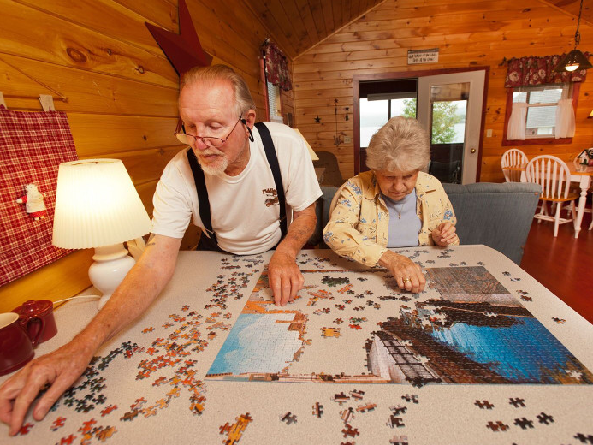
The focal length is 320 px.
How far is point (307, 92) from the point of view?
18.7 ft

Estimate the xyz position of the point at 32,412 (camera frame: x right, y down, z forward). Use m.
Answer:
(-0.57, 0.41, 0.72)

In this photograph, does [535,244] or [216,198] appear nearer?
[216,198]

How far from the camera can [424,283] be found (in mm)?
1045

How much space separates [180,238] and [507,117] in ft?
19.3

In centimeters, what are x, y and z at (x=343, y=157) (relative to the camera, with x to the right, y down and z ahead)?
(88, -121, 588)

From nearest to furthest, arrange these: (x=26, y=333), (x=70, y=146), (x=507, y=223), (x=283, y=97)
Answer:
(x=26, y=333), (x=70, y=146), (x=507, y=223), (x=283, y=97)

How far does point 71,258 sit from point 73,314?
25 cm

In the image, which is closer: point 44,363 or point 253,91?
point 44,363

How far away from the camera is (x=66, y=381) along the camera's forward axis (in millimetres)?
765

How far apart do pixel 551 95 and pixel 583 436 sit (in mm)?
6372

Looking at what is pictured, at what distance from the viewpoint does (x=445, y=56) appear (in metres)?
5.17

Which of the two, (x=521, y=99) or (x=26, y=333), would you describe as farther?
(x=521, y=99)

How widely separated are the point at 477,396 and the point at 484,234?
1.74 meters

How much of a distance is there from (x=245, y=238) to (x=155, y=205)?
42cm

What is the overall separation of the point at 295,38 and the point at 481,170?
382 cm

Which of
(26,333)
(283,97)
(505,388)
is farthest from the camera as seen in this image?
(283,97)

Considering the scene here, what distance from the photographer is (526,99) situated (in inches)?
202

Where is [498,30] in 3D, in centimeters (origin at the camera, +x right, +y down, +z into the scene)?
(324, -308, 496)

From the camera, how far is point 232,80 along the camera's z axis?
131cm

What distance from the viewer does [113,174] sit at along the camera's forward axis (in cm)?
106

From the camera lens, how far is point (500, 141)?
5345 millimetres

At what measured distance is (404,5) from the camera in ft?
16.6
